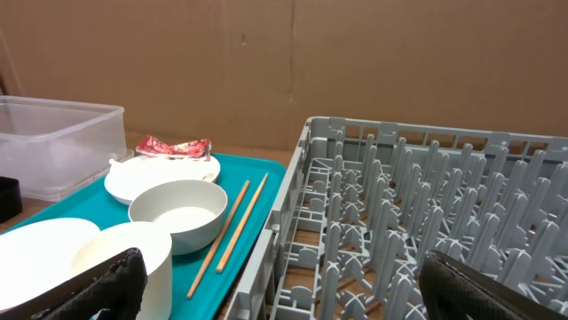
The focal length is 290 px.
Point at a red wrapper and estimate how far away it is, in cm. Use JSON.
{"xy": [196, 149], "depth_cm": 54.4}
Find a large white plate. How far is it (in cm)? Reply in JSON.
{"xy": [146, 172], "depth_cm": 51.9}
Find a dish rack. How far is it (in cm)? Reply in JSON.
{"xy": [446, 201], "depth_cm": 40.8}
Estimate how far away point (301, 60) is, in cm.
56.6
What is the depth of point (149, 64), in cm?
65.9
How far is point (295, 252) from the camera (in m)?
0.338
